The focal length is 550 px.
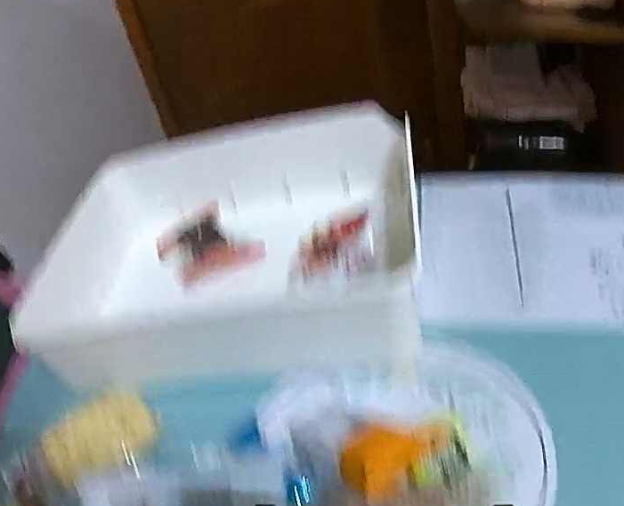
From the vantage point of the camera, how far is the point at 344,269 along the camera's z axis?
0.390 m

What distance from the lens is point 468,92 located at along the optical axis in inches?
45.12

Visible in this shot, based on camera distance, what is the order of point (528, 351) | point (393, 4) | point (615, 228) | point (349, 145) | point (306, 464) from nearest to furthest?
point (306, 464) → point (528, 351) → point (615, 228) → point (349, 145) → point (393, 4)

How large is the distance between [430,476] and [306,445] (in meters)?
0.108

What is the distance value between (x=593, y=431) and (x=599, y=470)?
0.028 meters

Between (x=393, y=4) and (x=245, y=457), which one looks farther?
(x=393, y=4)

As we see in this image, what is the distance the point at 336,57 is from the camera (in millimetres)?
1476

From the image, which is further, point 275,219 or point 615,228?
point 275,219

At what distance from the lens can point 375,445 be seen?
10.24 inches

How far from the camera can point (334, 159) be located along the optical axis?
0.525 meters

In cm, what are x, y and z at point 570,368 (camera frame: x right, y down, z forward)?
(17.4, 7.3, 33.2)

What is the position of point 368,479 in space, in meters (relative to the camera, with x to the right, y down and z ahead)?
(0.026, 0.108, 0.244)

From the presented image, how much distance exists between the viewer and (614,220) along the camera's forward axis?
1.439ft

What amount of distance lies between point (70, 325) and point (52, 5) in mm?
1104

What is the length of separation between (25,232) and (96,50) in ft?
1.846

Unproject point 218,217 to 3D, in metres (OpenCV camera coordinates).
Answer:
(-0.098, -0.039, 0.566)

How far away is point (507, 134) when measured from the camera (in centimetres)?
110.2

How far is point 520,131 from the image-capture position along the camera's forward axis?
1088 millimetres

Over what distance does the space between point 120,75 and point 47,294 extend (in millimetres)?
1233

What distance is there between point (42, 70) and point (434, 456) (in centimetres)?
128.8

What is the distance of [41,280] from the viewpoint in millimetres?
423

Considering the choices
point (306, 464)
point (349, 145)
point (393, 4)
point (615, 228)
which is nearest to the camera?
point (306, 464)

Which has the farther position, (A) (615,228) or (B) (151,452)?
(A) (615,228)
